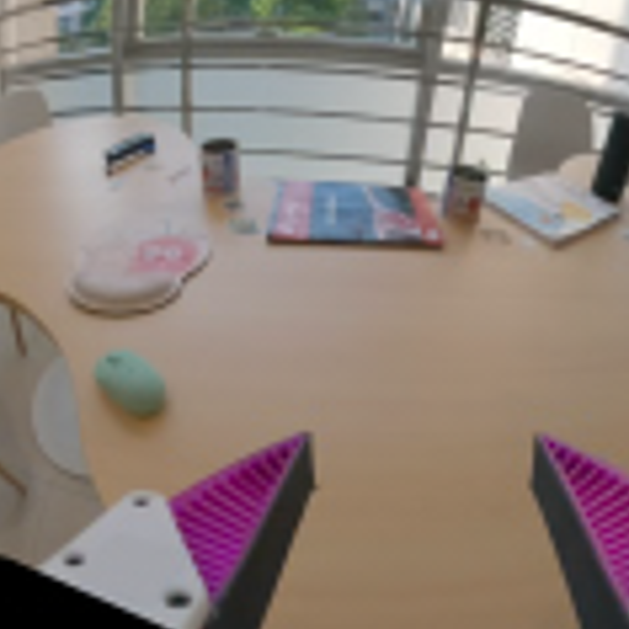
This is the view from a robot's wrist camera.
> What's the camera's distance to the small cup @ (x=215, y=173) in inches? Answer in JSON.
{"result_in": 31.1}
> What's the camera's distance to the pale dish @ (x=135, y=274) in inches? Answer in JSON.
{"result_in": 24.3}
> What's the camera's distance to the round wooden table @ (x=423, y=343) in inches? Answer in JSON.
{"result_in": 21.6}
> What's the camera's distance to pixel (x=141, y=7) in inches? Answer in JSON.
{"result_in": 70.4}
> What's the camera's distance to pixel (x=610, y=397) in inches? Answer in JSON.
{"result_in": 18.6}
